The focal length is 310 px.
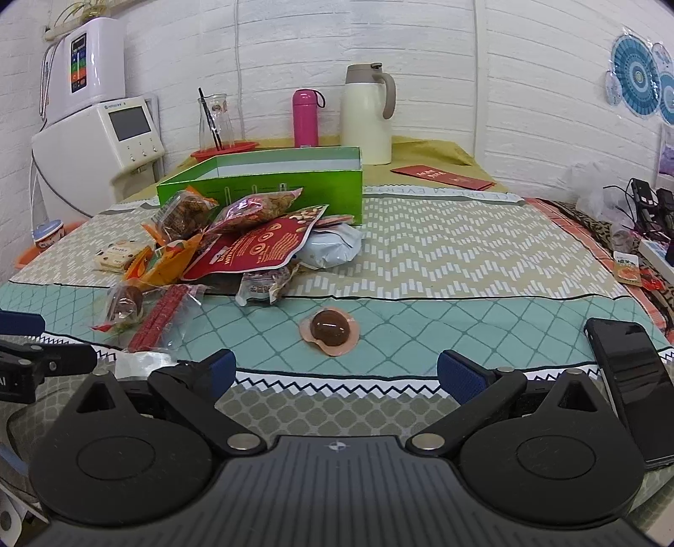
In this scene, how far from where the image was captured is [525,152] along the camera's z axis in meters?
0.772

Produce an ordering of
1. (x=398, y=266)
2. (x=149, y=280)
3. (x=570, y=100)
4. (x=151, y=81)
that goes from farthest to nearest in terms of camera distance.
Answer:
(x=151, y=81) > (x=570, y=100) > (x=398, y=266) > (x=149, y=280)

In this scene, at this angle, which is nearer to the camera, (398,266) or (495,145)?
(398,266)

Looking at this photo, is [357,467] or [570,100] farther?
[570,100]

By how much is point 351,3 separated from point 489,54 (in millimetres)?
403

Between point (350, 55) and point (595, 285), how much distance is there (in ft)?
2.574

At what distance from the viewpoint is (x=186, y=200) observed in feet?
1.006

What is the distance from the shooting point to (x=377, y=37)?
0.664m

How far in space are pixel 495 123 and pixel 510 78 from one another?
0.153 meters

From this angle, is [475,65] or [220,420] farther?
[475,65]

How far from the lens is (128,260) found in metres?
0.306

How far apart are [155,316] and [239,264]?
0.082m

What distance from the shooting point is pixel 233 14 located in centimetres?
63.6

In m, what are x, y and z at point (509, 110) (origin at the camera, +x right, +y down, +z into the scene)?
(0.495, -0.470, 0.717)

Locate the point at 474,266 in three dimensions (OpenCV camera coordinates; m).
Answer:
(0.135, -0.008, 0.293)

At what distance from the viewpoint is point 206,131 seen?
0.701 metres

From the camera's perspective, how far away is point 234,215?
28.4 cm

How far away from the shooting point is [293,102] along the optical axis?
72.5 centimetres

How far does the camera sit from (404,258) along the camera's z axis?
0.999ft

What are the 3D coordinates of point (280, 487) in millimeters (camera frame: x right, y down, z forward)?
(-10, 36, 43)

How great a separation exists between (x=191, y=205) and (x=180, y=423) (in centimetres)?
29.4

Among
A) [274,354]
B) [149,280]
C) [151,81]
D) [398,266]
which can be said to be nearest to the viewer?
[274,354]

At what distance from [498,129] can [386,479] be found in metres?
0.952
